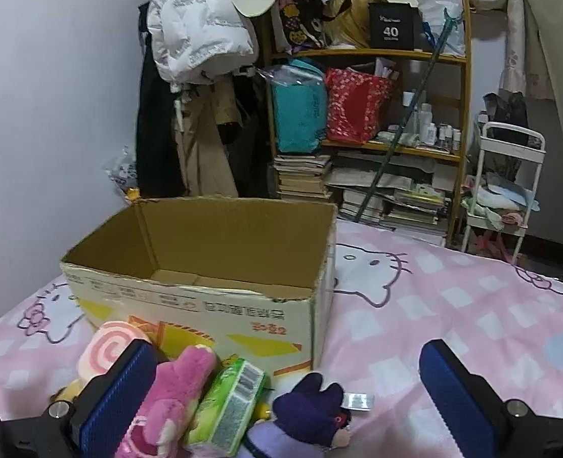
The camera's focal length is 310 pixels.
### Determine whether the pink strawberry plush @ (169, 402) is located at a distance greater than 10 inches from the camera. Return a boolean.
false

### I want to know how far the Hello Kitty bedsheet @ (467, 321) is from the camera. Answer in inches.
Its depth is about 11.5 inches.

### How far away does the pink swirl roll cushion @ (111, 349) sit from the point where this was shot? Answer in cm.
It's roughly 20.7 centimeters from the lens.

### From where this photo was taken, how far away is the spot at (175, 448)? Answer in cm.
It's roughly 17.1 centimeters from the lens.

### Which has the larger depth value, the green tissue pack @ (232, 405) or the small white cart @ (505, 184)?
I'd go with the small white cart.

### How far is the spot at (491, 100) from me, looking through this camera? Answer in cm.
The depth is 69.1 centimeters.

